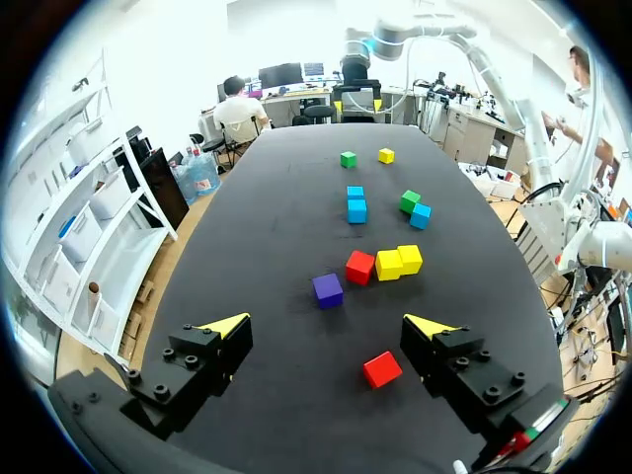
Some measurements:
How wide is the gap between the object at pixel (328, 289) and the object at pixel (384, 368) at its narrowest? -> 0.085 m
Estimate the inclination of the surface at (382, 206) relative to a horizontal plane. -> 0°
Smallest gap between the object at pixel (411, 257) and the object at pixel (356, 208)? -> 0.089 m
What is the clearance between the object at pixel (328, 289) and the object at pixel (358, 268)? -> 0.019 m
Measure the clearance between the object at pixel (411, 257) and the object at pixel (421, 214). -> 0.073 m
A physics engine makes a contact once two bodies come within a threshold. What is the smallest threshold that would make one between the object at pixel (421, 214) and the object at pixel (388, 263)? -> 0.092 m
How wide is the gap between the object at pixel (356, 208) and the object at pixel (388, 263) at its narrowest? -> 0.088 m
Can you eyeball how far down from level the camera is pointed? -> 46°
